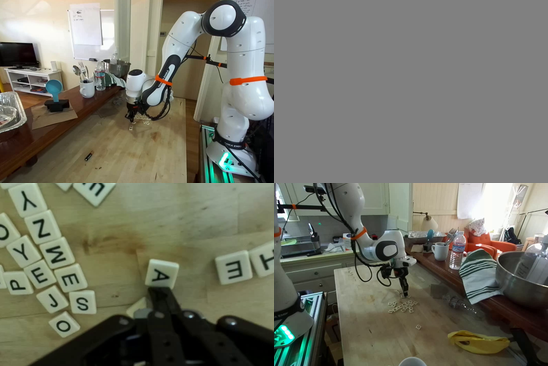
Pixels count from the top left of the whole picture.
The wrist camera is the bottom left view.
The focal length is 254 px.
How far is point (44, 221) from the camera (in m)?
0.160
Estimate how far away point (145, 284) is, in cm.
17.5
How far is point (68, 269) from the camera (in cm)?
17.5
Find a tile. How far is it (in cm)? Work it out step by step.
Position in the image: (161, 272)
Opposite edges: (146, 272), (176, 276)
Span in pixels = sqrt((176 - 146)^2 + (276 - 272)^2) = 30 px
Actual span ≈ 2.0 cm
Depth = focal length * actual span / span in pixels = 254 * 2.0 / 30 = 16.9 cm
